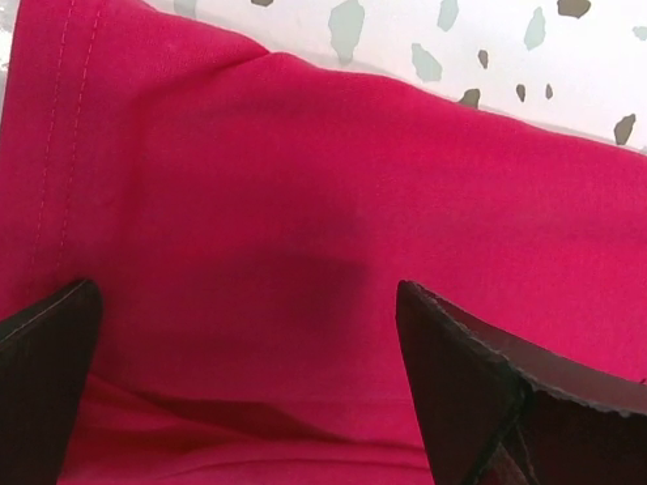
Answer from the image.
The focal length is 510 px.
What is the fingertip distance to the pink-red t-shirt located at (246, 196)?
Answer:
About 2.8 centimetres
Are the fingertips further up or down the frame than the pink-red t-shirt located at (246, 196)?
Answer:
Down
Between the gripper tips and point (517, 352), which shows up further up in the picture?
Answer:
The gripper tips
